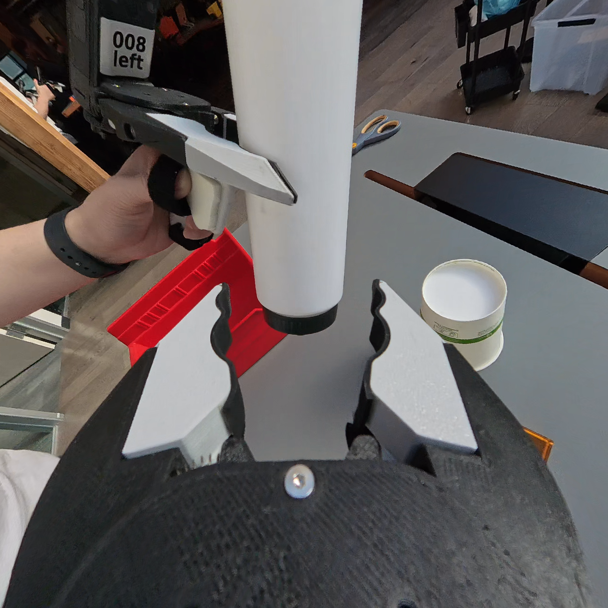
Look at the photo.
Say which is more distant from the camera: the spot at pixel column 451, row 167 or the spot at pixel column 304, row 35.
Answer:
spot at pixel column 451, row 167
Any idea how far the spot at pixel column 273, row 405 is from the spot at pixel column 411, row 29 (centimetres)? Round it.
Answer:
358
Need to know the nearer one: the spot at pixel column 411, row 29 or the spot at pixel column 29, row 274.
Answer:
spot at pixel column 29, row 274
Checking: how far is the spot at pixel column 426, row 339 from my camera right now (centimetres)? Round it.
Answer:
9
Please tell me the depth of the spot at pixel column 111, row 416 as seen from the camera. Report lengths in centimetres. Round it.
Answer:
7
Find the real distance, not the image one, between the spot at pixel column 304, row 35 and the spot at pixel column 426, row 339. Report lengths in centimetres. Round it.
Answer:
14
Checking: how far is the spot at pixel column 111, row 416 from the spot at pixel column 29, row 274 (centimetres)? Round it.
Answer:
24
